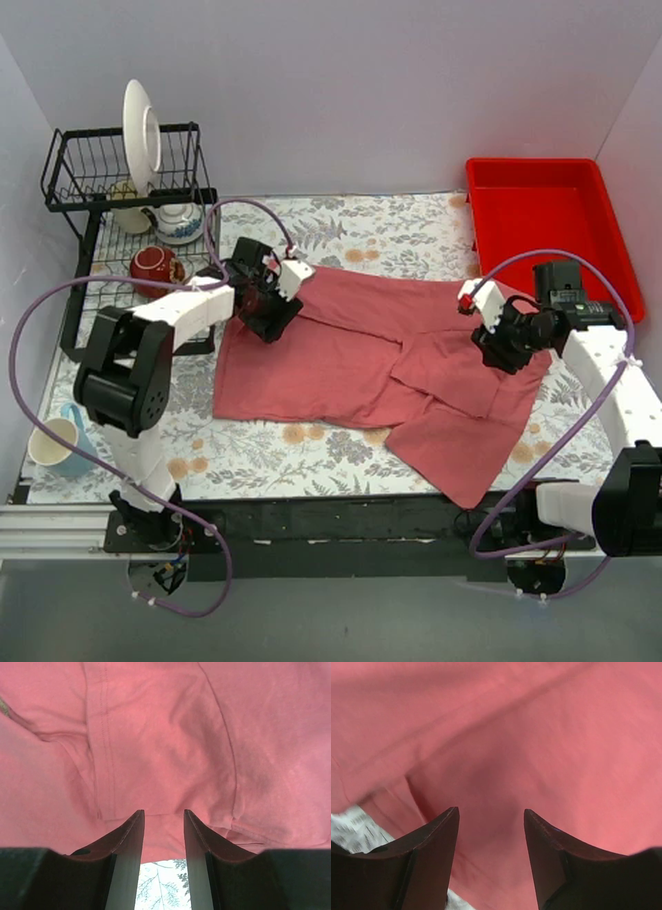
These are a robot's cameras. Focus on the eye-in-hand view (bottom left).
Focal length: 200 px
The shirt located at <155, 739> lies at roughly 0.237 meters from the camera.
The spot at <145, 751> appears at a camera distance of 0.239 meters.
The segment joining the shirt located at <155, 739> and the spot at <217, 672> has a length of 0.101 meters.
In this photo, of the spot at <206, 872> and the spot at <289, 706>, the more distant one is the spot at <289, 706>.
The spot at <220, 695> sits 0.224 meters from the camera.
Measured point to point, the spot at <206, 872> and the spot at <289, 706> are 0.192 meters apart.
Measured from the camera, the spot at <217, 672> is 0.223 meters away.
